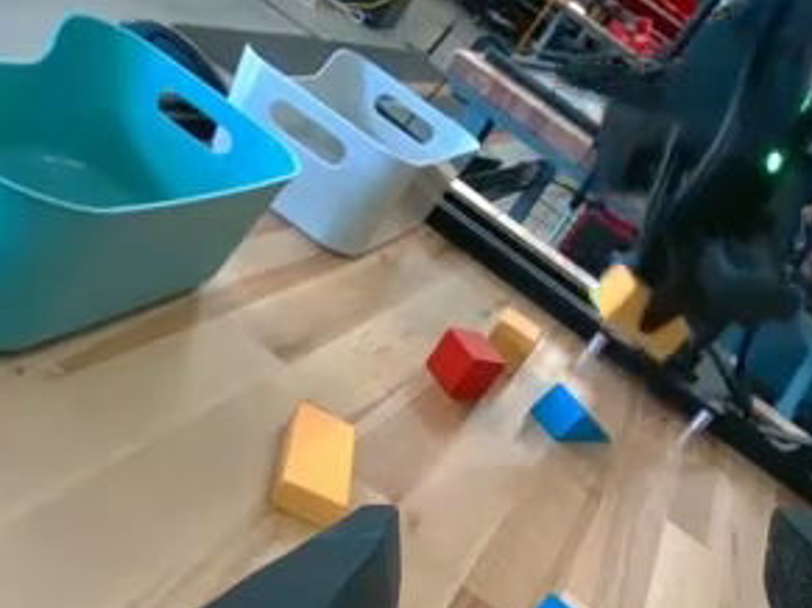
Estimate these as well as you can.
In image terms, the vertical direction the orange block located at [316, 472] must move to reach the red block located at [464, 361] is up.
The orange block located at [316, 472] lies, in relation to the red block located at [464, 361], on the left side of it in the image.
